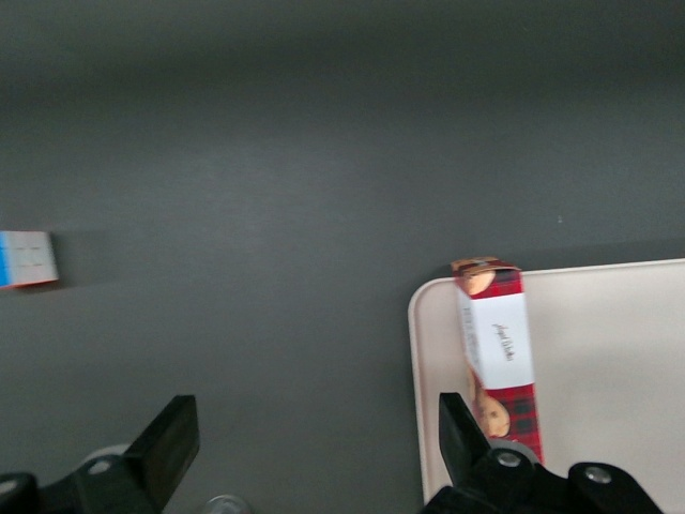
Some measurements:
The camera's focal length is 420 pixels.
In camera coordinates, pixel (263,223) has a depth of 42 centimetres.
The camera sees pixel (374,453) at a depth of 42 centimetres.
Measured point to point, pixel (385,33) and pixel (613,112) are 22 centimetres apart.
